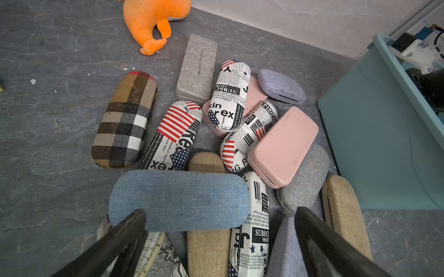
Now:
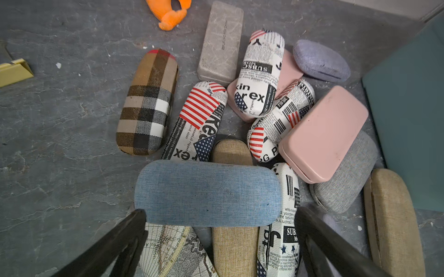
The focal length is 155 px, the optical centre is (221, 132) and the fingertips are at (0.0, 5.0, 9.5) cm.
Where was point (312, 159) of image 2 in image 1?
[274, 166]
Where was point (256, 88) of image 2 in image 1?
[226, 106]
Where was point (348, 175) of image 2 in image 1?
[306, 181]
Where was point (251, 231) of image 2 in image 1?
[224, 235]
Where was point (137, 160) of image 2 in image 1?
[112, 174]
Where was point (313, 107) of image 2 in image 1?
[275, 124]
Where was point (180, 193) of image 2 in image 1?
[155, 199]
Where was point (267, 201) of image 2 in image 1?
[237, 203]
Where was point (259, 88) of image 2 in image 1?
[229, 107]
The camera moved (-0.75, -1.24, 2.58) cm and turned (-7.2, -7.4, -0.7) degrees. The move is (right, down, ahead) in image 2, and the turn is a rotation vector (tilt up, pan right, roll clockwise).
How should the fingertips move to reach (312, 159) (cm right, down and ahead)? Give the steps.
Match in image 1: (274, 166)
Lens distortion: small
Corrected for the turn = (274, 166) rotated by (7.2, 7.4, 0.7) degrees = (296, 148)
Shift in x = 296 - 312 = -16 px
Pixels from centre = 296 - 221 = 75 px
Depth = (focal length · move right - pixels from centre · move ahead) / shift = (155 · (-0.75) - 75 · 2.58) / (-16) = (-116.25 - 193.5) / (-16) = -309.75 / (-16) = 19.4 cm
Right of the camera ≈ 11.4 cm
Down from the camera ≈ 3.2 cm
Offset = (right, down, depth) - fingertips = (11.4, 3.2, 19.4) - (0.0, 5.0, 9.5) = (11.4, -1.8, 9.9) cm
Between the fingers? no
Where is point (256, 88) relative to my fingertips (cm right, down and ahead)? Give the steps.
Match in image 1: (226, 106)
Lens distortion: small
Corrected for the turn = (226, 106) rotated by (7.2, 7.4, 0.7) degrees = (247, 85)
Shift in x = 247 - 256 = -9 px, too small to triangulate
Depth ≈ 21.6 cm
Right of the camera ≈ 4.8 cm
Down from the camera ≈ -5.7 cm
Offset = (right, down, depth) - fingertips = (4.8, -5.7, 21.6) - (0.0, 5.0, 9.5) = (4.8, -10.7, 12.1) cm
Between the fingers? no
